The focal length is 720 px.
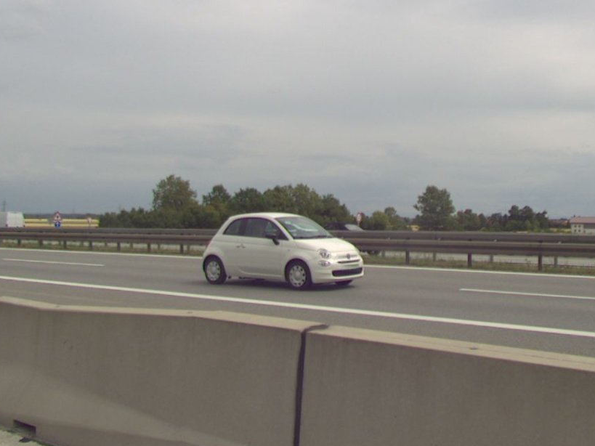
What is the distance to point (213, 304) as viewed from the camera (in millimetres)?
12067

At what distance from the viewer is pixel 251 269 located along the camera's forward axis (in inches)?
586

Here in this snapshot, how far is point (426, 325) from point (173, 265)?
7.93m

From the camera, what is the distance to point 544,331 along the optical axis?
8.83m

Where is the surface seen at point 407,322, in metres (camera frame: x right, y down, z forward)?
(1.52, 1.32, 9.89)

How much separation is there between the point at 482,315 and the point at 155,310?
505 cm

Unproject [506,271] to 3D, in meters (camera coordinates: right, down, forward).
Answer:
(5.56, 1.25, 19.00)

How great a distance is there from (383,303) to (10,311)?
19.6 ft

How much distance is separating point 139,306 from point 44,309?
1556mm

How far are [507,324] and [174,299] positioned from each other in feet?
20.0

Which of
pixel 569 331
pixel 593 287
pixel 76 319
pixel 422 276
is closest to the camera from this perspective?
pixel 569 331

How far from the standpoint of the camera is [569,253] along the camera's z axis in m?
17.4

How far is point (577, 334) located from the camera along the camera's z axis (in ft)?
28.2

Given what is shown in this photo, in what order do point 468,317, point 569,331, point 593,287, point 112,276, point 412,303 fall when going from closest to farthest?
point 569,331
point 468,317
point 412,303
point 593,287
point 112,276

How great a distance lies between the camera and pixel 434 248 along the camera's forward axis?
19796mm

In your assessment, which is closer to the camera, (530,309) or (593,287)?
(530,309)

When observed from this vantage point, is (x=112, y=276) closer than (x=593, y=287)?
No

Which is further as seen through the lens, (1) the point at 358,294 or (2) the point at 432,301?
(1) the point at 358,294

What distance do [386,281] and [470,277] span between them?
7.10ft

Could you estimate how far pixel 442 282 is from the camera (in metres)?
15.8

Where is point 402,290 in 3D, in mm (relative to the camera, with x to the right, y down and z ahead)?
(2072, 1284, 14193)

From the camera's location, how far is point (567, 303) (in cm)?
1168

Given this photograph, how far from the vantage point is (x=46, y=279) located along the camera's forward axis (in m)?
18.1
